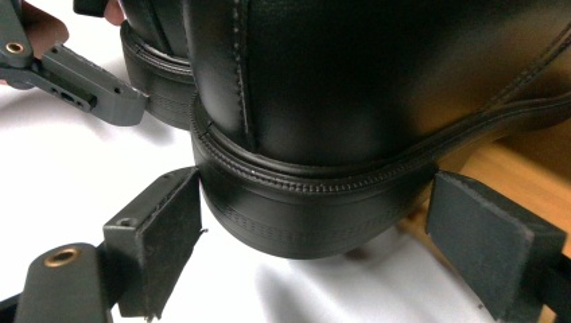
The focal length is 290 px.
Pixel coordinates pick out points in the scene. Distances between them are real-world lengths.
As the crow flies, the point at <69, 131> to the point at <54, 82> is nine centimetres.
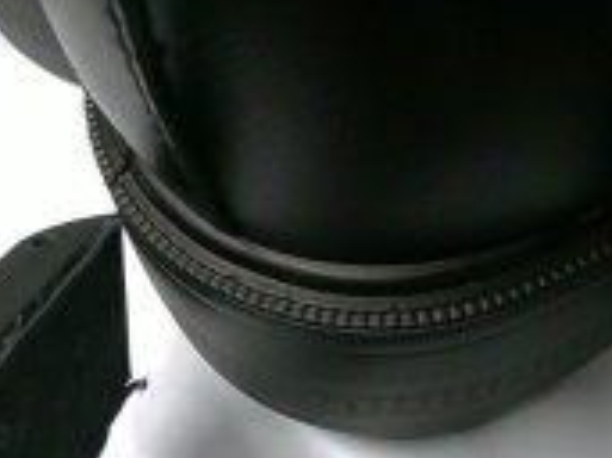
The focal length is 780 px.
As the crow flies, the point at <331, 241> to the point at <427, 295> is one centimetre.
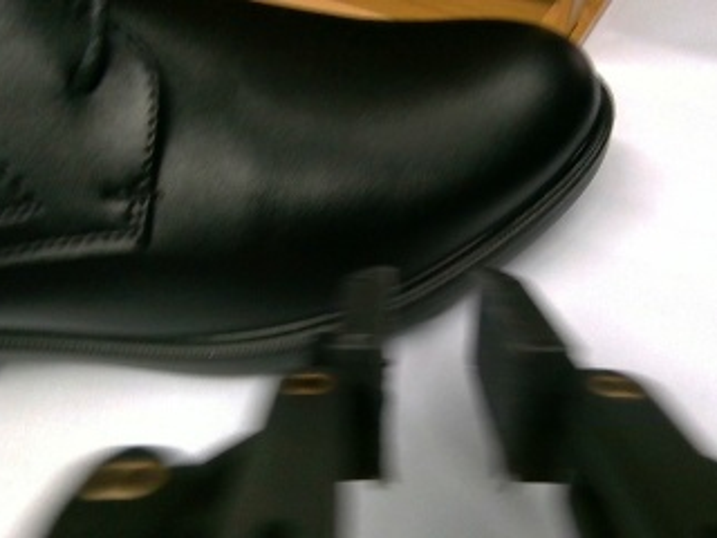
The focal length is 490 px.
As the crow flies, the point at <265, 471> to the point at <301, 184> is eight centimetres.
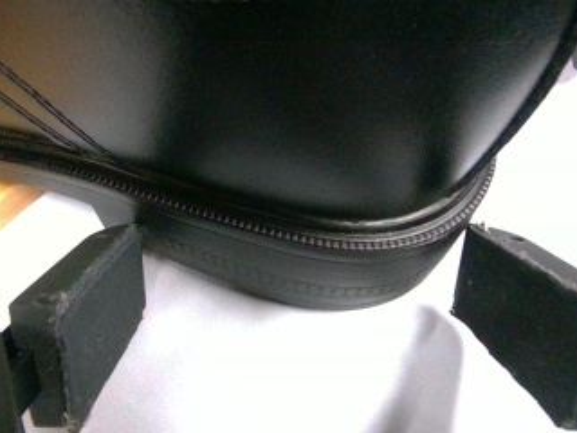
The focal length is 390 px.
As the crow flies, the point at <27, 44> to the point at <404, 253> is nine centimetres.
